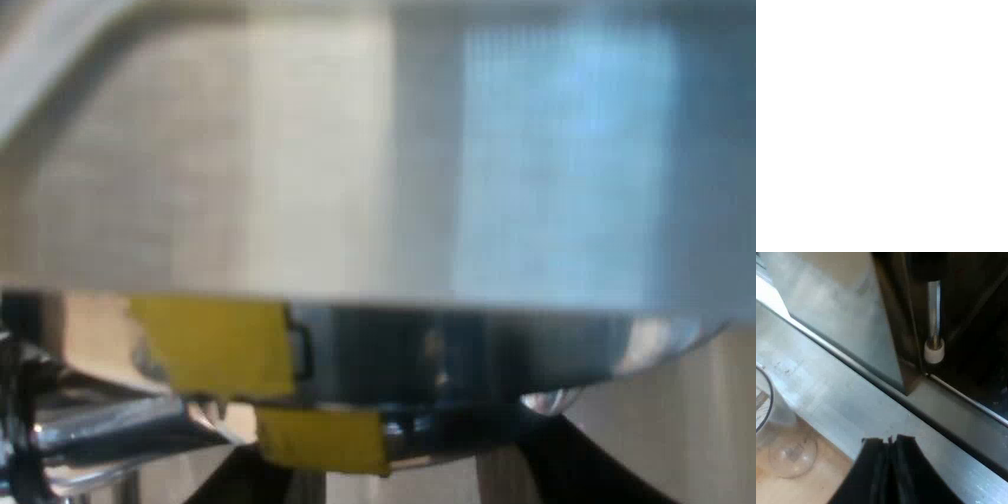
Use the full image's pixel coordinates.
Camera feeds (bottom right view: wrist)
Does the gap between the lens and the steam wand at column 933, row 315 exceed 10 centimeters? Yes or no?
yes
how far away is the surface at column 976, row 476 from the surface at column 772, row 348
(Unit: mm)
174 millimeters
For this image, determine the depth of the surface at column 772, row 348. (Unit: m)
0.295 meters
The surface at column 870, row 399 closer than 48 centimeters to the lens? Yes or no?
yes
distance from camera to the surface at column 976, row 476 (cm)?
24.1 centimeters
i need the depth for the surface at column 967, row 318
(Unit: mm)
281 millimeters
